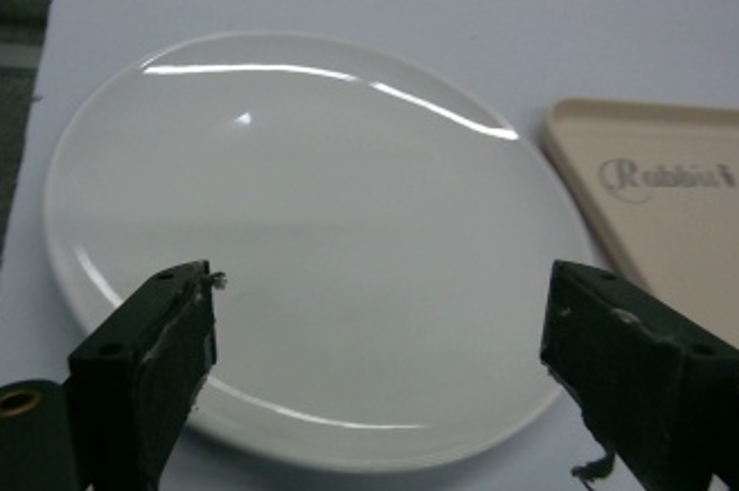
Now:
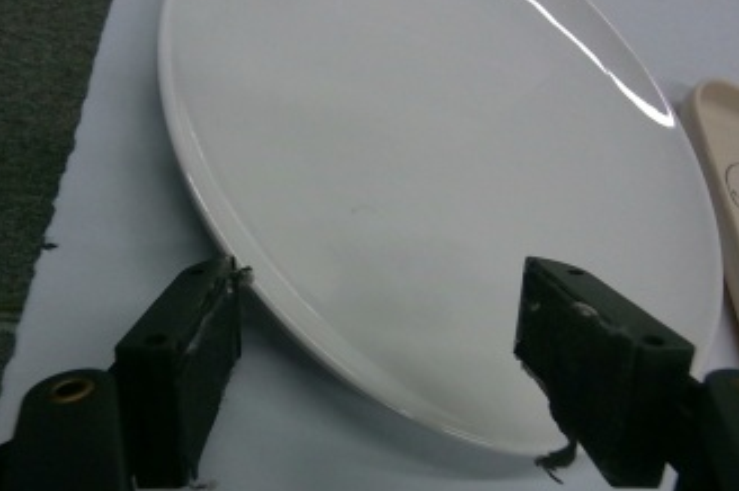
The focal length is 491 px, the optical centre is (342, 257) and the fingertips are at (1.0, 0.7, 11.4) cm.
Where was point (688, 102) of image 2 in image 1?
[542, 123]
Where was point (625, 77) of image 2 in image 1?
[474, 117]
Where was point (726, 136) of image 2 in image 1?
[594, 140]
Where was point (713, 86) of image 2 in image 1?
[566, 103]
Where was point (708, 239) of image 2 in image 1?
[574, 233]
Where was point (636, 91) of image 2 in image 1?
[488, 125]
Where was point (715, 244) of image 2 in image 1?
[581, 236]
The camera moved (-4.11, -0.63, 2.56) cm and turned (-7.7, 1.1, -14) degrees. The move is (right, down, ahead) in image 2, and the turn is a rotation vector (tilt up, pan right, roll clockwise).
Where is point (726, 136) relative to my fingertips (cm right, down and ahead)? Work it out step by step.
Same point in image 1: (594, 140)
Lens distortion: small
Corrected for the turn = (594, 140) rotated by (7.7, -1.1, 14) degrees = (620, 136)
Parallax in x = 620 − 726 = -106 px
Pixels from centre = 620 − 342 = 278 px
Depth = (focal length × move right − pixels from centre × move ahead) / parallax = (491 × (-4.11) − 278 × 2.56) / (-106) = (-2018.01 − 711.68) / (-106) = -2729.69 / (-106) = 25.8 cm
Right of the camera ≈ 20.4 cm
Down from the camera ≈ -6.4 cm
Offset = (right, down, depth) − fingertips = (20.4, -6.4, 25.8) − (1.0, 0.7, 11.4) = (19.4, -7.1, 14.4) cm
Between the fingers? no
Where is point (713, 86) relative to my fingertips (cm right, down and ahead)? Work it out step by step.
Same point in image 1: (566, 103)
Lens distortion: small
Corrected for the turn = (566, 103) rotated by (7.7, -1.1, 14) degrees = (604, 91)
Parallax in x = 604 − 713 = -109 px
Pixels from centre = 604 − 342 = 262 px
Depth = (focal length × move right − pixels from centre × move ahead) / parallax = (491 × (-4.11) − 262 × 2.56) / (-109) = (-2018.01 − 670.72) / (-109) = -2688.73 / (-109) = 24.7 cm
Right of the camera ≈ 18.9 cm
Down from the camera ≈ -8.7 cm
Offset = (right, down, depth) − fingertips = (18.9, -8.7, 24.7) − (1.0, 0.7, 11.4) = (17.9, -9.4, 13.3) cm
Between the fingers? no
